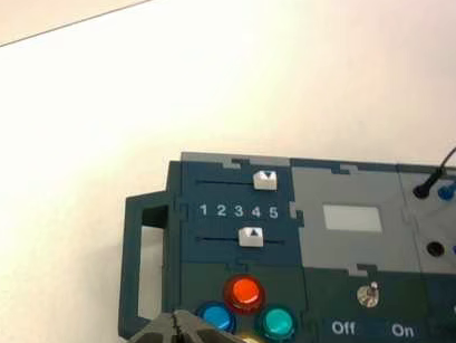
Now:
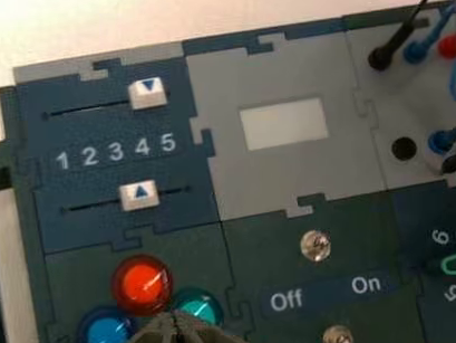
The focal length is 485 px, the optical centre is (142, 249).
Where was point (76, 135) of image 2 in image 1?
[215, 196]
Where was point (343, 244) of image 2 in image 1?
[388, 300]
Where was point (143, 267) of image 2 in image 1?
[246, 283]
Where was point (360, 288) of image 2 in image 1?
[398, 332]
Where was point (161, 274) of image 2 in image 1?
[258, 290]
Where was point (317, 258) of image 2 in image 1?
[368, 305]
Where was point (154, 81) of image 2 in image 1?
[271, 173]
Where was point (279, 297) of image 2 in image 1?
[338, 324]
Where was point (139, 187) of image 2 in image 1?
[253, 230]
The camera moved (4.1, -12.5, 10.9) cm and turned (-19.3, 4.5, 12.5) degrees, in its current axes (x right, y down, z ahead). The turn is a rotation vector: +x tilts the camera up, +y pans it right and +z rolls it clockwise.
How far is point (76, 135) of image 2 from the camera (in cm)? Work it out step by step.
In image 1: (215, 196)
Lens distortion: small
Without the rotation = (215, 196) rotated by (19.3, -4.5, -12.5) degrees = (148, 7)
Shift in y = 7 - 135 = -128 px
Pixels from centre = 7 - 249 = -242 px
Depth = (focal length * move down - pixels from centre * move ahead) / shift = (485 * (-12.5) - (-242) * 10.9) / (-128) = (-6062.5 - (-2637.8)) / (-128) = -3424.7 / (-128) = 26.8 cm
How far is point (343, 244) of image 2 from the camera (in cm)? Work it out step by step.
In image 1: (388, 300)
Lens distortion: small
Without the rotation = (388, 300) rotated by (19.3, -4.5, -12.5) degrees = (338, 85)
Shift in y = 85 - 244 = -159 px
Pixels from centre = 85 - 249 = -164 px
Depth = (focal length * move down - pixels from centre * move ahead) / shift = (485 * (-12.5) - (-164) * 10.9) / (-159) = (-6062.5 - (-1787.6)) / (-159) = -4274.9 / (-159) = 26.9 cm
